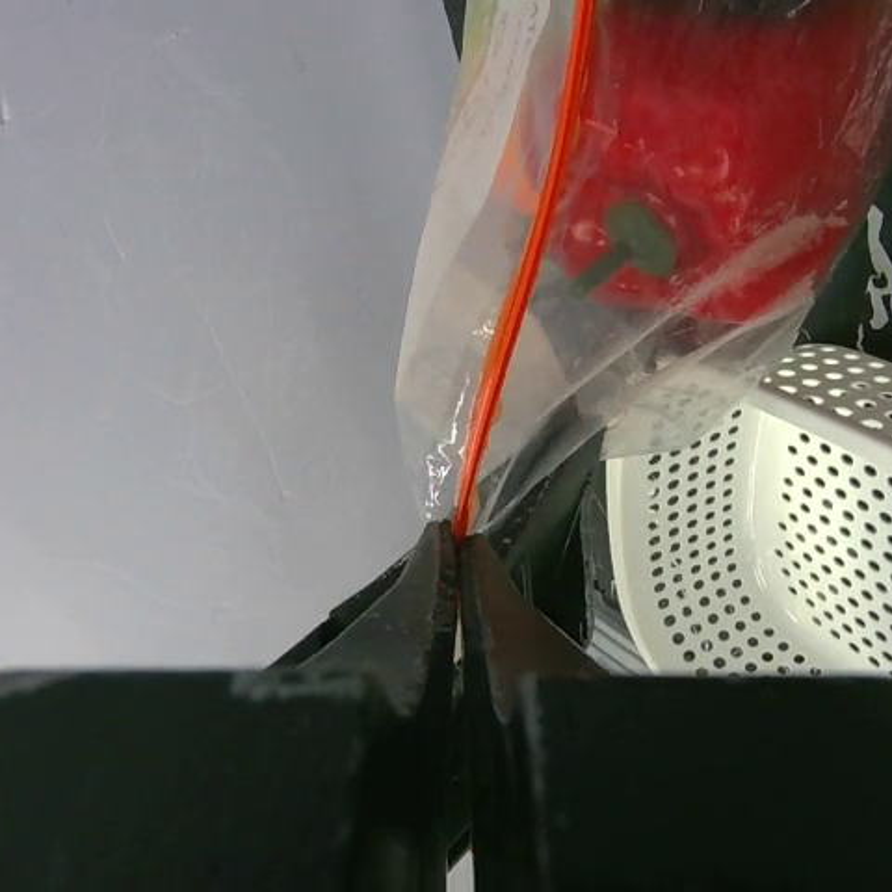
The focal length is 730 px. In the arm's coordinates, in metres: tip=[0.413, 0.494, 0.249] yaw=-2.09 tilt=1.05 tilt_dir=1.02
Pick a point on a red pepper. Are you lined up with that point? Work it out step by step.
Red pepper: at (705, 147)
Spot straight below the gripper: right of the image
Error right in the image ~ -0.032 m
Error up in the image ~ 0.051 m
Image right, in the arm's axes = (cos(yaw), sin(yaw)) = (cos(-2.09), sin(-2.09)) = (-0.496, -0.868)
Image up, in the arm's axes = (-sin(yaw), cos(yaw)) = (0.868, -0.496)
Move = error right * image right + error up * image up = -0.032 * (-0.496, -0.868) + 0.051 * (0.868, -0.496) = (0.060, 0.002) m
Target = tip + move = (0.413, 0.494) + (0.060, 0.002) = (0.473, 0.496) m
Length of the move = sqrt(0.060**2 + 0.002**2) = 0.060 m
Lined up (within 0.02 m)? 0.060 >= 0.02, so no
